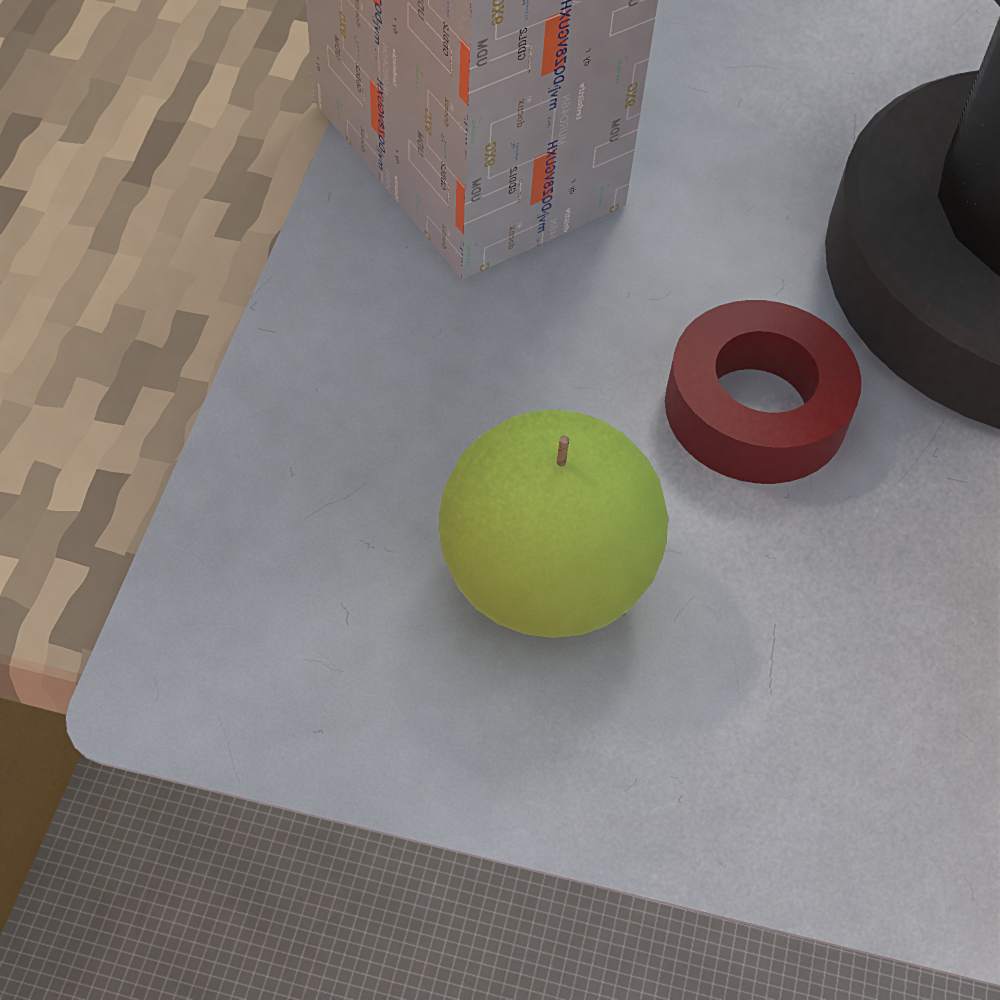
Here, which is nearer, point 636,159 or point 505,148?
point 505,148

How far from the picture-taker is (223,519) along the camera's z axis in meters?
0.448

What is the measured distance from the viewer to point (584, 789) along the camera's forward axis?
0.406m

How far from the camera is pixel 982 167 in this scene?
17.91 inches

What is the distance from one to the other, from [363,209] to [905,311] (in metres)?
0.185

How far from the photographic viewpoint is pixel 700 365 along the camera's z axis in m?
0.465

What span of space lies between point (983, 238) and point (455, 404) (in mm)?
171

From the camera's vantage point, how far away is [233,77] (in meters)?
0.558

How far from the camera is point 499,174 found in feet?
1.557

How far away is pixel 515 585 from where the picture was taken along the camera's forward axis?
15.47 inches

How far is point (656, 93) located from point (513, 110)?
123 mm

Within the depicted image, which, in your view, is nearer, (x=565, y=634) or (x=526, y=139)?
(x=565, y=634)

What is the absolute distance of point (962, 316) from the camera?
46.0 centimetres

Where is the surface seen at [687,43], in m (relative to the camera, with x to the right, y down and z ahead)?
(0.072, -0.174, 0.578)

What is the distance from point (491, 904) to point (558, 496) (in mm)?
848

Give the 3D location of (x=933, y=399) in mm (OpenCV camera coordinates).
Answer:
(137, -32, 480)

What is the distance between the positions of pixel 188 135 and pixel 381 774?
25.7 centimetres

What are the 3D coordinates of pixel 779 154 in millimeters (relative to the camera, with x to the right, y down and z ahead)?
(101, -125, 546)

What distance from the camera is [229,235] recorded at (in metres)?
0.514

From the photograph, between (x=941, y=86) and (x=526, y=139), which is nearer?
(x=526, y=139)

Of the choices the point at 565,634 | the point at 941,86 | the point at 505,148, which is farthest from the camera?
the point at 941,86

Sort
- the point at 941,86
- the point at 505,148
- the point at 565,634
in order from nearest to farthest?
1. the point at 565,634
2. the point at 505,148
3. the point at 941,86

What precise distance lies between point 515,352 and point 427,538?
0.252ft
